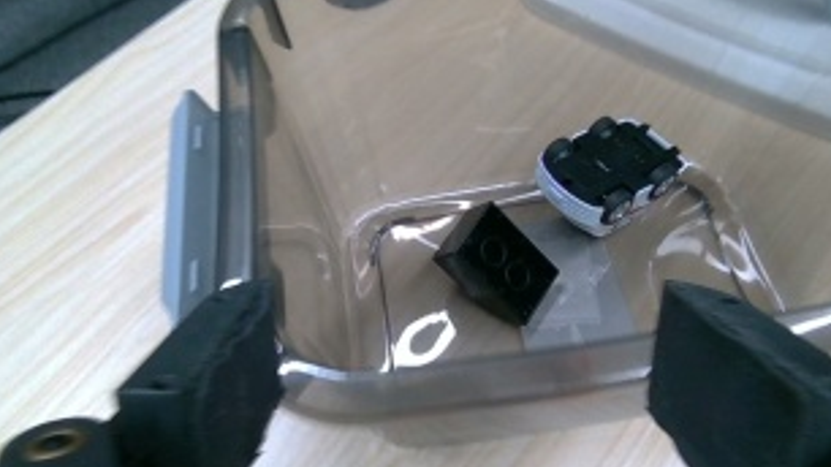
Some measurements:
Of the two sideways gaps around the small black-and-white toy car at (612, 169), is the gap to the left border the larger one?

yes

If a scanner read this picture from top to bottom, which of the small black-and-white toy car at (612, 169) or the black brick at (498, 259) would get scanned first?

the small black-and-white toy car

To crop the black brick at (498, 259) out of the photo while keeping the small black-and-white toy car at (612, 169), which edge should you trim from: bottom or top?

bottom

